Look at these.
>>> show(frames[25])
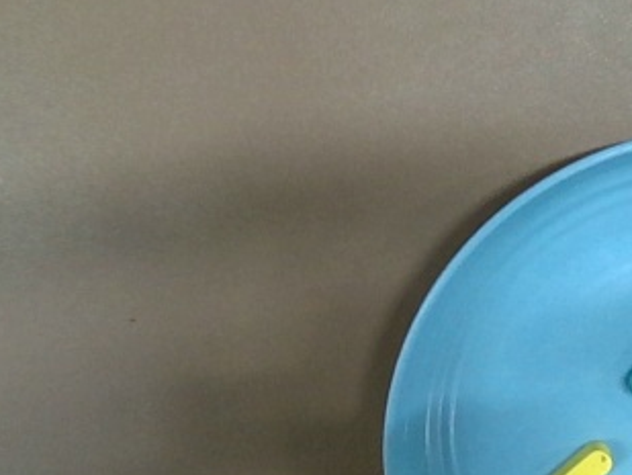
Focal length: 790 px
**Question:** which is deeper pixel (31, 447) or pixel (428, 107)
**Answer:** pixel (31, 447)

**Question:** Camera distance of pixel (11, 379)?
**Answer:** 28.8 cm

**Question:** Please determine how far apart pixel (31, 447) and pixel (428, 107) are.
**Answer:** 18.1 cm

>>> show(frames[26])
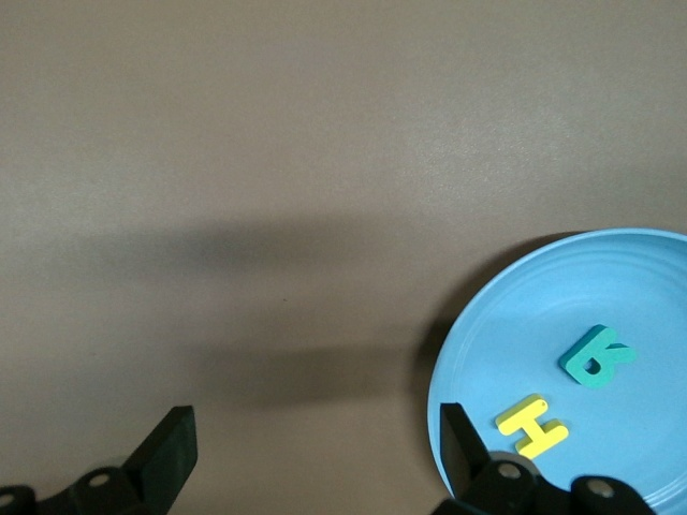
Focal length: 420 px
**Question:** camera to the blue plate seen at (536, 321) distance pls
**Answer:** 23.6 cm

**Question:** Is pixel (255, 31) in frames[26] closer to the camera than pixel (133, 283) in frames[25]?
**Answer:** yes

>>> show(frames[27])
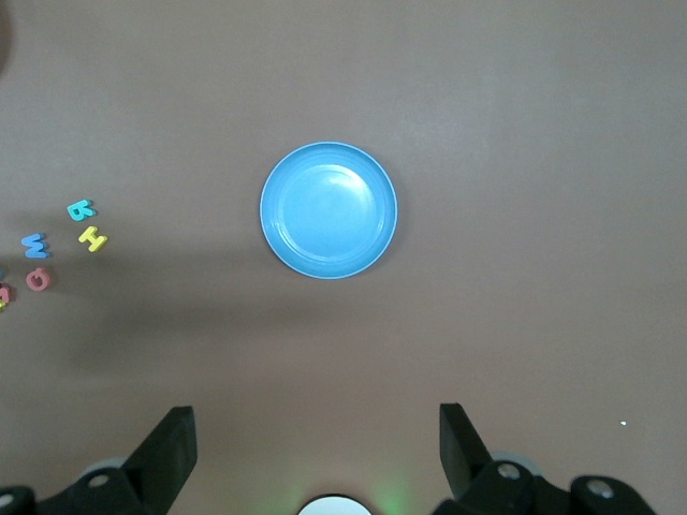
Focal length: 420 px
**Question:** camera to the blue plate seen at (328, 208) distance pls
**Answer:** 61.4 cm

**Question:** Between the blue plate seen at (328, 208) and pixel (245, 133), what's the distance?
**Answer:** 16.1 cm

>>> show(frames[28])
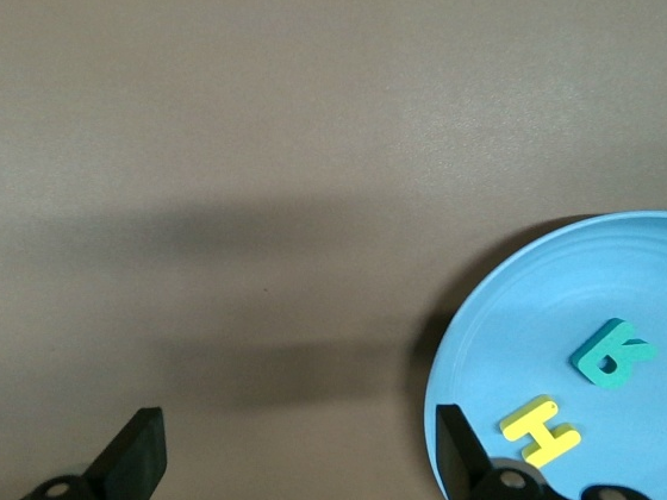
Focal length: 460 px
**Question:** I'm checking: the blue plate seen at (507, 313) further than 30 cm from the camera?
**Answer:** no

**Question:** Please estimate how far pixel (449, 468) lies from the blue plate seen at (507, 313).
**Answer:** 12.2 cm

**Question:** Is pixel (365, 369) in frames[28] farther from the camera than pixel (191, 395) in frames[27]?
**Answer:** no

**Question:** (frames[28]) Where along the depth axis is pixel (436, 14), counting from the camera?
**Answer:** 22.2 cm

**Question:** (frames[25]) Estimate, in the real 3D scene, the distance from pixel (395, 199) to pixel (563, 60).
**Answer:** 6.7 cm

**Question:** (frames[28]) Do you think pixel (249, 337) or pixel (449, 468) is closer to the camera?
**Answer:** pixel (449, 468)

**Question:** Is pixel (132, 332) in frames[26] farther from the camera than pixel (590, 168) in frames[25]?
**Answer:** yes

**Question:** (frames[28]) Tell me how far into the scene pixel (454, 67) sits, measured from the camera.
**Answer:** 22.5 cm

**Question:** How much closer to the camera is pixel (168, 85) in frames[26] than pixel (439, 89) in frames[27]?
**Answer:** 34.9 cm

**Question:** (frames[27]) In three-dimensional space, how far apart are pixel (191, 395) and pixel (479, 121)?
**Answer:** 61.7 cm

